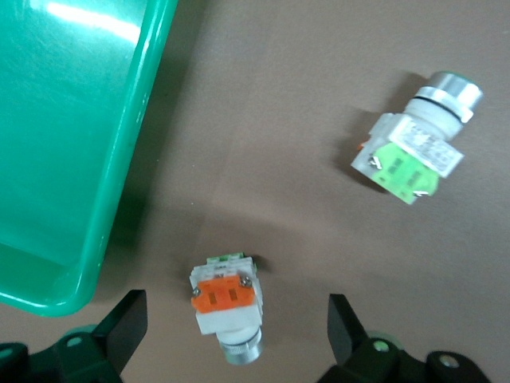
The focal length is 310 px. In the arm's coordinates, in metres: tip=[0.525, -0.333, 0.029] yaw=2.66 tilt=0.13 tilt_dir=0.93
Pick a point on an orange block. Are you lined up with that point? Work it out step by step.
Orange block: pixel (228, 306)
Going straight down, the gripper lands at: (239, 302)
Error right in the picture: about -0.006 m
Error up in the picture: about -0.003 m
Picture right, in the arm's axes = (cos(yaw), sin(yaw)) = (cos(2.66), sin(2.66)) = (-0.886, 0.463)
Picture up, in the arm's axes = (-sin(yaw), cos(yaw)) = (-0.463, -0.886)
Move = error right * picture right + error up * picture up = -0.006 * (-0.886, 0.463) + (-0.003) * (-0.463, -0.886) = (0.007, 0.000) m
New position = tip + move = (0.525, -0.333) + (0.007, 0.000) = (0.532, -0.333) m
Distance to move = sqrt(0.007^2 + 0.000^2) = 0.007 m
Lined up (within 0.02 m)? 0.007 < 0.02, so yes
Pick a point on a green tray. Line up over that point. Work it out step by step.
Green tray: pixel (56, 120)
Going straight down, the gripper lands at: (239, 302)
Error right in the picture: about -0.103 m
Error up in the picture: about 0.102 m
Picture right, in the arm's axes = (cos(yaw), sin(yaw)) = (cos(2.66), sin(2.66)) = (-0.886, 0.463)
Picture up, in the arm's axes = (-sin(yaw), cos(yaw)) = (-0.463, -0.886)
Move = error right * picture right + error up * picture up = -0.103 * (-0.886, 0.463) + 0.102 * (-0.463, -0.886) = (0.044, -0.138) m
New position = tip + move = (0.525, -0.333) + (0.044, -0.138) = (0.569, -0.471) m
Distance to move = sqrt(0.044^2 + (-0.138)^2) = 0.145 m
Lined up before moving (within 0.02 m)? 0.145 >= 0.02, so no
